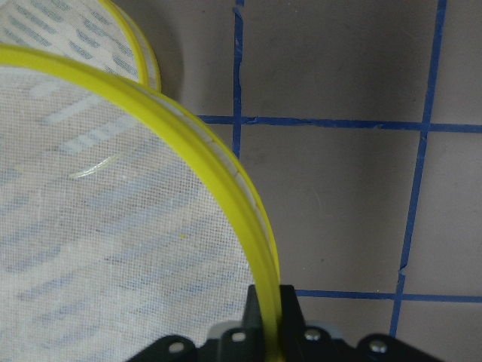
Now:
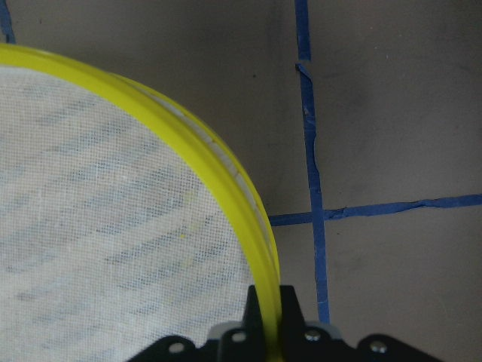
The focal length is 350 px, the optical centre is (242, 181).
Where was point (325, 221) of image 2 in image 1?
[242, 124]
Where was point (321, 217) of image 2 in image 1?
[239, 121]
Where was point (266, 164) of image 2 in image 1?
[205, 76]
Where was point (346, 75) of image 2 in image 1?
[266, 21]
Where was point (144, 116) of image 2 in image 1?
moved
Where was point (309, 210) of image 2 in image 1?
[232, 114]
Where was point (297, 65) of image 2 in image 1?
[234, 8]
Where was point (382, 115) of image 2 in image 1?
[288, 52]
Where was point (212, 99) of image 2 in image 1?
[172, 24]
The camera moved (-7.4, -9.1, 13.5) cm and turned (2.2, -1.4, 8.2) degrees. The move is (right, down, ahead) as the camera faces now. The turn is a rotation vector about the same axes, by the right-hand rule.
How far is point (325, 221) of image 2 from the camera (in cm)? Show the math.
Same point in image 1: (242, 124)
Lens distortion: small
With the camera's turn undone = (242, 124) rotated by (-2.2, 1.4, -8.2) degrees = (243, 138)
Parallax in y = 138 - 221 = -83 px
Pixels from centre = 138 - 181 = -43 px
Depth = (focal length × move down - pixels from centre × move ahead) / parallax = (350 × (-9.1) - (-43) × 13.5) / (-83) = (-3185 - (-580.5)) / (-83) = -2604.5 / (-83) = 31.4 cm
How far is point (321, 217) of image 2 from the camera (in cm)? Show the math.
Same point in image 1: (239, 121)
Lens distortion: small
With the camera's turn undone = (239, 121) rotated by (-2.2, 1.4, -8.2) degrees = (240, 135)
Parallax in y = 135 - 217 = -82 px
Pixels from centre = 135 - 181 = -46 px
Depth = (focal length × move down - pixels from centre × move ahead) / parallax = (350 × (-9.1) - (-46) × 13.5) / (-82) = (-3185 - (-621)) / (-82) = -2564 / (-82) = 31.3 cm
